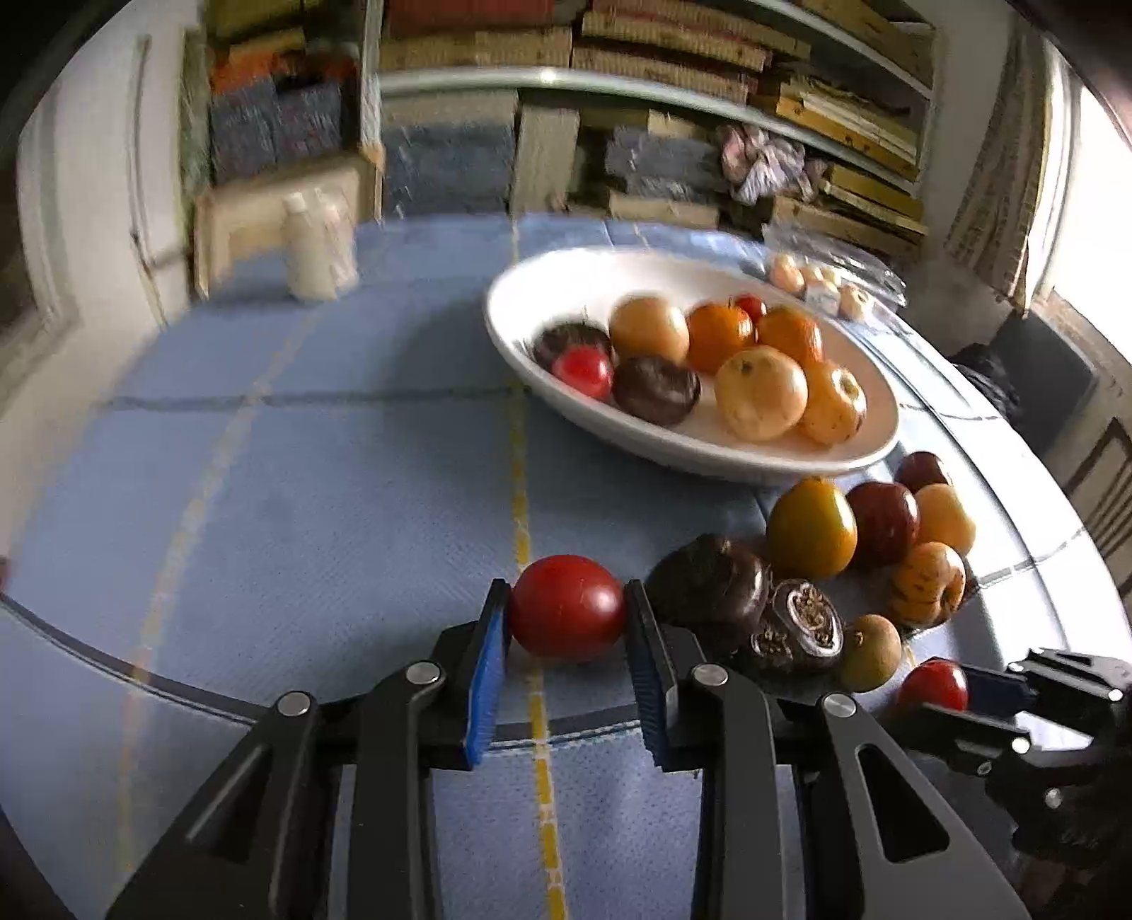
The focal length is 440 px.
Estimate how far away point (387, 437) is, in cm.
19.4
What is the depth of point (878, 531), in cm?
14.7
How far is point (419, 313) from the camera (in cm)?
28.6
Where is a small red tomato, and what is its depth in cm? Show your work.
Position in the image: (584, 369)
Edge pixels: (561, 354), (611, 382)
Size in pixels = sqrt((611 - 561)^2 + (382 - 354)^2) = 57 px
Actual size ≈ 2.6 cm
Distance = focal length * actual size / size in pixels = 440 * 2.6 / 57 = 20.1 cm
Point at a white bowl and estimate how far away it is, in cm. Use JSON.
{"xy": [559, 285], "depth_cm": 28.1}
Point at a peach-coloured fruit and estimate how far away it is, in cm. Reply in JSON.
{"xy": [760, 388], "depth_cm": 18.0}
